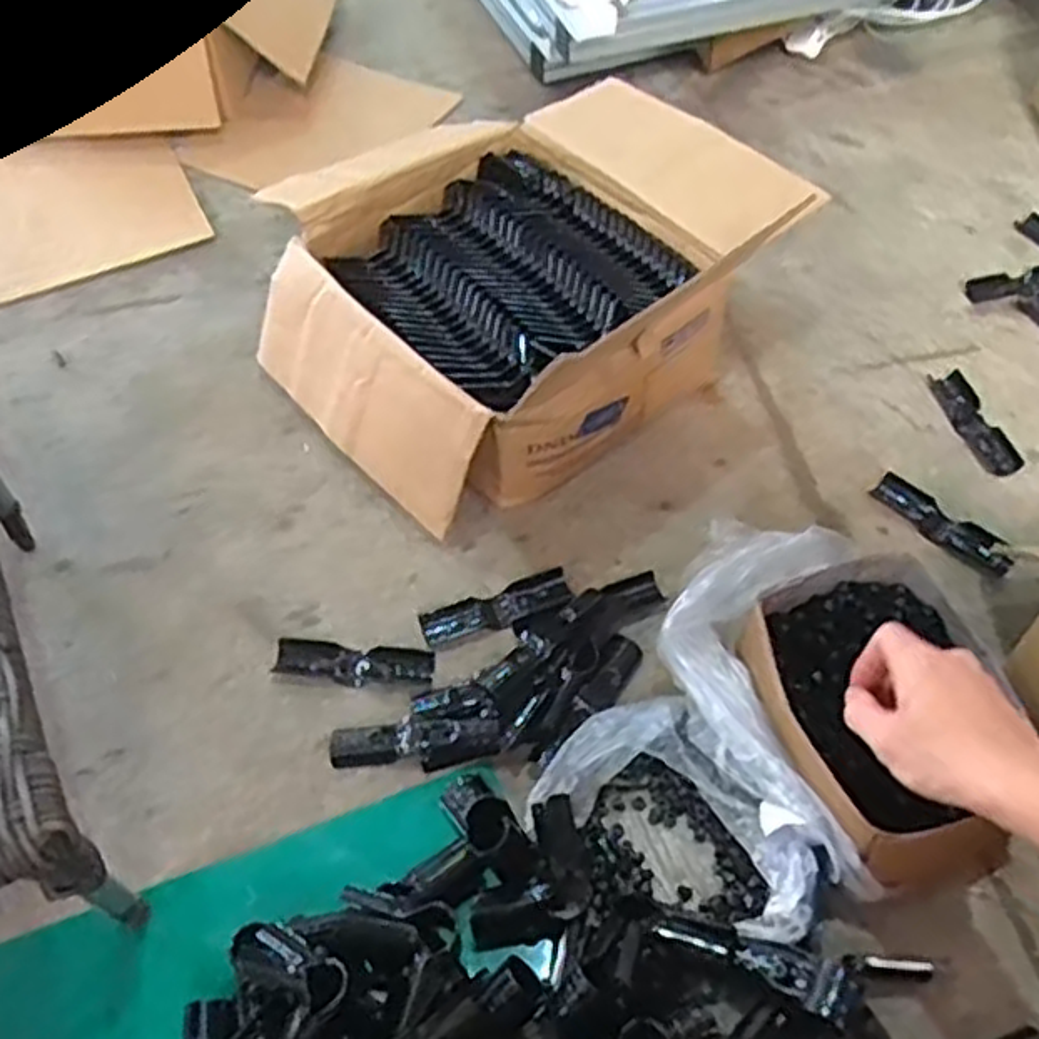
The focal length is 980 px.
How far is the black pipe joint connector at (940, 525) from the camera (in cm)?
86.8
